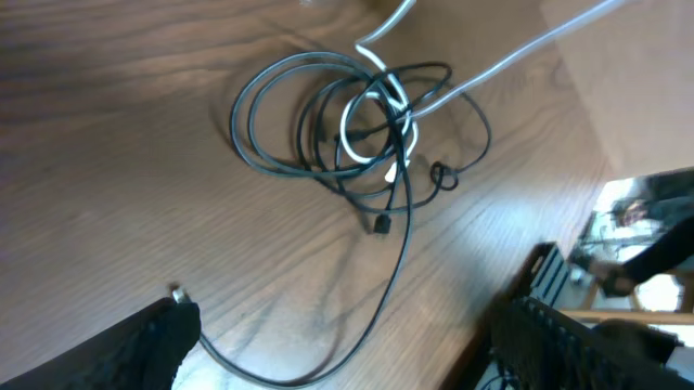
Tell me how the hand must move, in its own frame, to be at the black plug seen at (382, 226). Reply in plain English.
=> Move the gripper 0.03 m to the right, 0.11 m down and 0.24 m forward.
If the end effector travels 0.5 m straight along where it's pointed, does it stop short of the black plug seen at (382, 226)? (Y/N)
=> N
